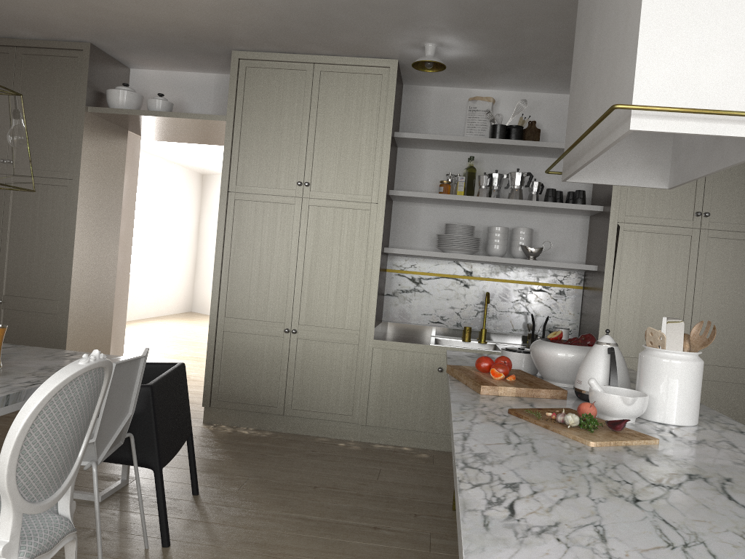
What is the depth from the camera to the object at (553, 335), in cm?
417.4
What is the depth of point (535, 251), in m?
4.104
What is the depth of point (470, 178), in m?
4.218
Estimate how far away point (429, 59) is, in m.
3.597
